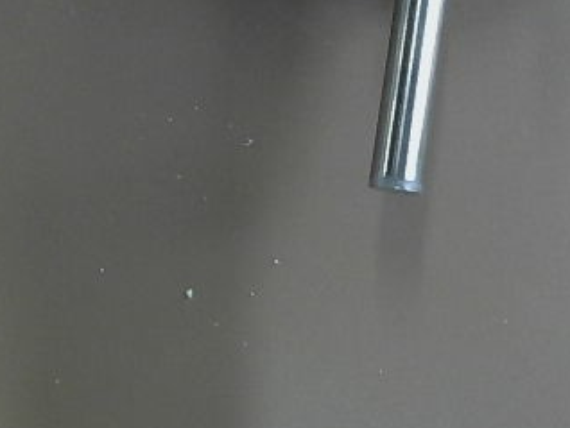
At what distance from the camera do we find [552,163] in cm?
33.1

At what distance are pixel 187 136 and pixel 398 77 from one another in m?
0.101

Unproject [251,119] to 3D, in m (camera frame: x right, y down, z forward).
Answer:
(-0.014, -0.039, 0.342)

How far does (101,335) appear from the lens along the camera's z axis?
353 mm

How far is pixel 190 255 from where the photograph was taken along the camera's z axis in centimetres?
34.8

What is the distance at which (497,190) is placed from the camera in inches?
13.16

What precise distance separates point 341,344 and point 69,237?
120 mm

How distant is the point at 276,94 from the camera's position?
0.341 metres

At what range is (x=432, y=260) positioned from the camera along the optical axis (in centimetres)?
33.9

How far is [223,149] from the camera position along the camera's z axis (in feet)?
1.129

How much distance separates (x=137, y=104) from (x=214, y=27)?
0.045 m

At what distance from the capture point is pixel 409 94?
28.3cm

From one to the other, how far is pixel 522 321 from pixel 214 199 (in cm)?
13.6

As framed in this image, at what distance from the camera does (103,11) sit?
345mm

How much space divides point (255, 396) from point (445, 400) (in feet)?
0.255

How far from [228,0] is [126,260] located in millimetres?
114

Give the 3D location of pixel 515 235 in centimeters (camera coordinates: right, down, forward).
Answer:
(9.5, 0.9, 33.5)

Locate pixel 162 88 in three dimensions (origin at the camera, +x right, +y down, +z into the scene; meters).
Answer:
(-0.050, -0.052, 0.345)
